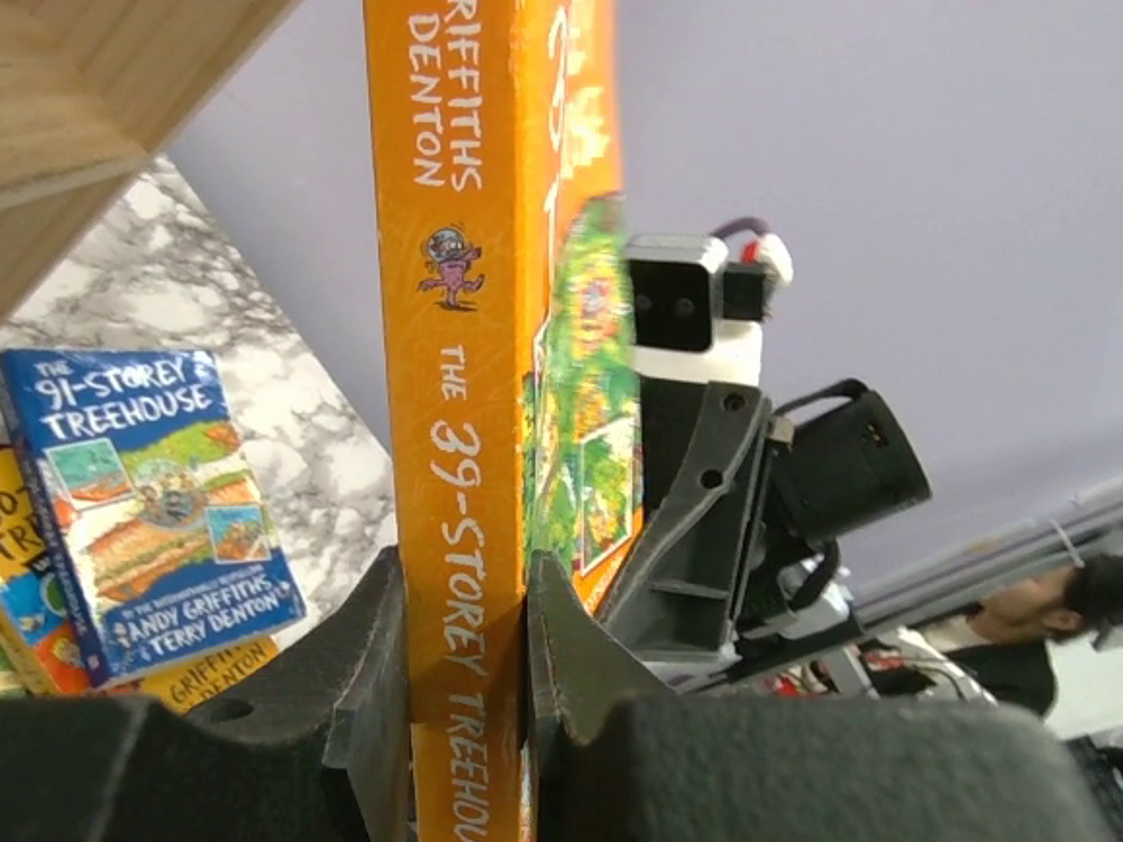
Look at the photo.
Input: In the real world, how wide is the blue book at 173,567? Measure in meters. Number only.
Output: 0.132
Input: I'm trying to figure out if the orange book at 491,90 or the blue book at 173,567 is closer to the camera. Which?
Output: orange book
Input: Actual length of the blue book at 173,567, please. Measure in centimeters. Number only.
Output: 19.7
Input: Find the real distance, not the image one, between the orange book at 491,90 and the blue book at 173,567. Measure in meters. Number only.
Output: 0.412
